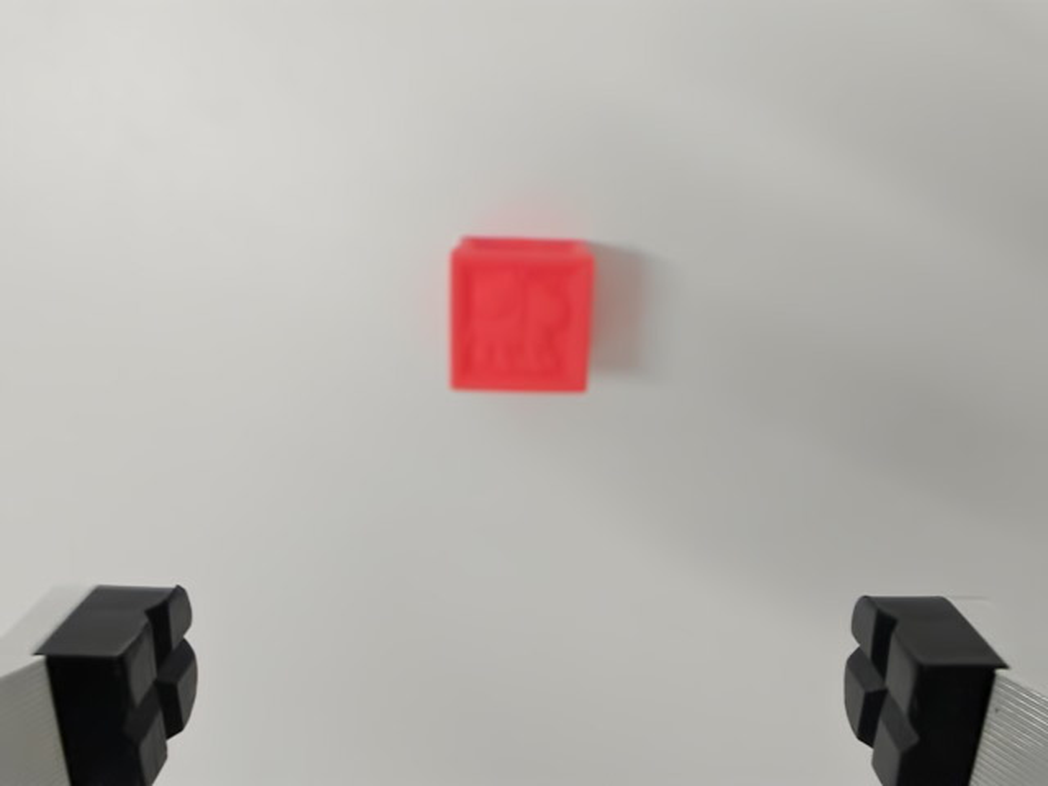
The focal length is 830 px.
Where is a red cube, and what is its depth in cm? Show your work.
Pixel: (521, 293)
Edge pixels: (452, 313), (590, 317)
Apparent size = sqrt((590 - 452)^2 + (317 - 313)^2) = 138 px
Physical size ≈ 5.2 cm
Depth = focal length * physical size / apparent size = 830 * 5.2 / 138 = 31.3 cm
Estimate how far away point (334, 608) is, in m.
0.41
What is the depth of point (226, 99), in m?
0.34
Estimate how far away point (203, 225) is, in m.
0.35
